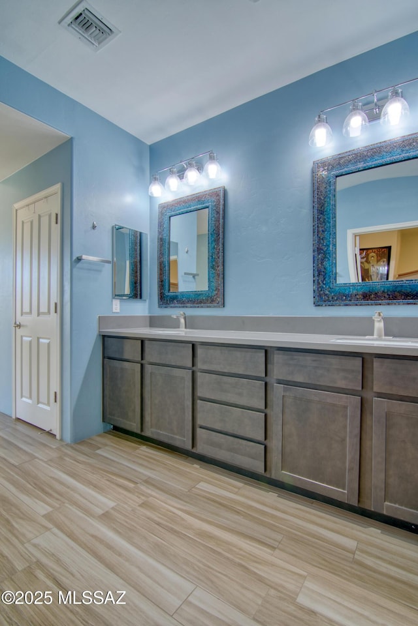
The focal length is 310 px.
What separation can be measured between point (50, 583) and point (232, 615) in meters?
0.67

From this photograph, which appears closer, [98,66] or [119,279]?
[98,66]

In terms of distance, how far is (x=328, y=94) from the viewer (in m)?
2.04

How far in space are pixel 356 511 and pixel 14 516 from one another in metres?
1.69

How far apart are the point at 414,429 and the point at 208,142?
8.08 ft

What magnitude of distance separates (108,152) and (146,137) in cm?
45

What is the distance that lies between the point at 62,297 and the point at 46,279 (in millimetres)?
305

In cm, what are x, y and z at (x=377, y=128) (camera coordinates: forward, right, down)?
(188, 102, -112)

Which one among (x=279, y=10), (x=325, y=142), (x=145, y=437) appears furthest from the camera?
(x=145, y=437)

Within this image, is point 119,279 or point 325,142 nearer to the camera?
point 325,142

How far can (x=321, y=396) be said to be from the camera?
5.06 feet

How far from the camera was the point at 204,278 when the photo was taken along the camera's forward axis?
8.51ft

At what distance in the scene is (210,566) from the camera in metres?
1.23

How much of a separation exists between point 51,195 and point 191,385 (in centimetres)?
193

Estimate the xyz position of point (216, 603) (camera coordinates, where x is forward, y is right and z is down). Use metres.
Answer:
(1.07, 0.03, 1.00)

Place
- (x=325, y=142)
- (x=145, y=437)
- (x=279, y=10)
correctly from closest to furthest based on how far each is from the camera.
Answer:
(x=279, y=10) < (x=325, y=142) < (x=145, y=437)

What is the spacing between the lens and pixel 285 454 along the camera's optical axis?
1655 millimetres

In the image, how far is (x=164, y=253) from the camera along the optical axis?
288 centimetres

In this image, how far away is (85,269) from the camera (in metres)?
2.48

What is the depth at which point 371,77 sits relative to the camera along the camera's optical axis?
1900 millimetres

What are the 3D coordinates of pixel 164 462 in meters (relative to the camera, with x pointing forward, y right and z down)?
(2.07, -0.29, 1.00)

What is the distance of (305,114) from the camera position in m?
2.13
